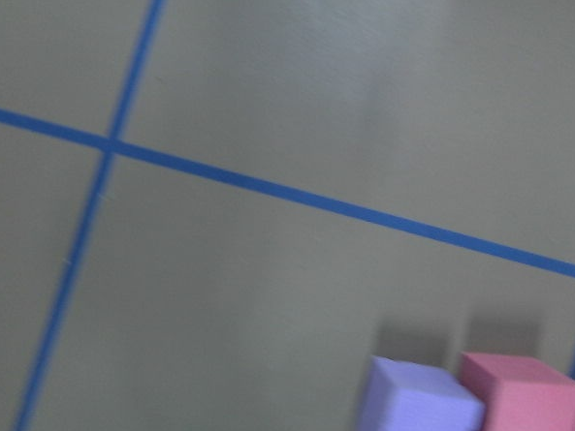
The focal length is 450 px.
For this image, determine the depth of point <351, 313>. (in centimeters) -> 34.6 centimeters
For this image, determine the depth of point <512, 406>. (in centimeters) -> 29.7 centimeters
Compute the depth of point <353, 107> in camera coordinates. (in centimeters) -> 34.2 centimeters
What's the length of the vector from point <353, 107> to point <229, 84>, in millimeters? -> 96 millimeters
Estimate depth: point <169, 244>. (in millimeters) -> 336 millimeters
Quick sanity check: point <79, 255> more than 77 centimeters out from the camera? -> no
